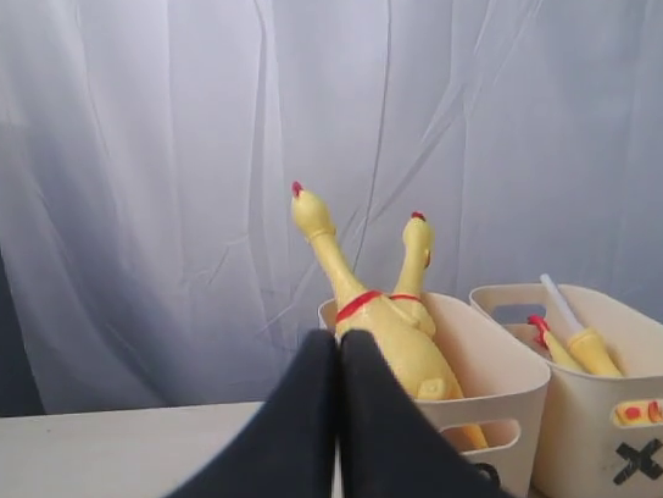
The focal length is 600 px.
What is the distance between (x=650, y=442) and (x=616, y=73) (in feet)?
1.744

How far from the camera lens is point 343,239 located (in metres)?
0.874

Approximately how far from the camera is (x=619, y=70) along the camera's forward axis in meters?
0.858

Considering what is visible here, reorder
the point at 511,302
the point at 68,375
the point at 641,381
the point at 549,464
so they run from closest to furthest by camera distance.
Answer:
the point at 641,381
the point at 549,464
the point at 511,302
the point at 68,375

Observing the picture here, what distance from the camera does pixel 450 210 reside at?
88.5 centimetres

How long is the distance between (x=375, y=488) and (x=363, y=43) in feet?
2.587

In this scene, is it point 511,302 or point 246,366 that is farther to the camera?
point 246,366

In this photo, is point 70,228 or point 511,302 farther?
point 70,228

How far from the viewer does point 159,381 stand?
96.0cm

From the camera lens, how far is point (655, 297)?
3.212 feet

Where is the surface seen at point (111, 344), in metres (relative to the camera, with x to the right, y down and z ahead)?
(-0.344, 0.149, 0.958)

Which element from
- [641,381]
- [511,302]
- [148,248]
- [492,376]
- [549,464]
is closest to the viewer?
[641,381]

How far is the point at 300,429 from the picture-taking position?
0.267 feet

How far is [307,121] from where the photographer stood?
0.817 meters

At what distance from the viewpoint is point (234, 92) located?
0.793 metres

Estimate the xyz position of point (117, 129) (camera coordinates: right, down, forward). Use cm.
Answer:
(-28.5, -15.9, 79.6)

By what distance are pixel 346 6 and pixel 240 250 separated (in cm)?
36.5

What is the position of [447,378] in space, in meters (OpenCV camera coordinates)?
(0.105, 0.116, 0.551)

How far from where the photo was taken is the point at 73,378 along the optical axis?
993 millimetres

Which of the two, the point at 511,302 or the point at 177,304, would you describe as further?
the point at 177,304

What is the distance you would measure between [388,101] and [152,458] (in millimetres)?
528

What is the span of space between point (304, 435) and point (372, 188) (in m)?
0.788

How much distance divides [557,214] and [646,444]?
41.7cm
